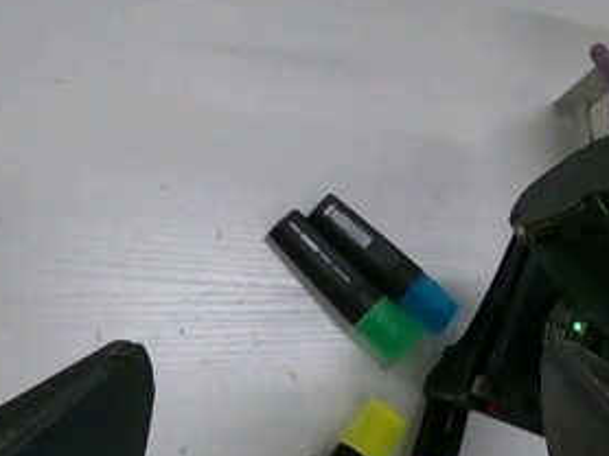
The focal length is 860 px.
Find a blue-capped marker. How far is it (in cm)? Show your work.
Position in the image: (397, 275)
Opposite edges: (321, 205), (447, 323)
Size in the image = sqrt((447 - 321)^2 + (323 - 205)^2) = 173 px
Actual size: about 10.2 cm
Depth = focal length * actual size / size in the image = 860 * 10.2 / 173 = 50.7 cm
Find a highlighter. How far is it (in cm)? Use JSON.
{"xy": [373, 437], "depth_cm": 46.8}
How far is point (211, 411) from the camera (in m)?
0.453
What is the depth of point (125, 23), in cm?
50.8
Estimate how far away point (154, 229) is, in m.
0.474
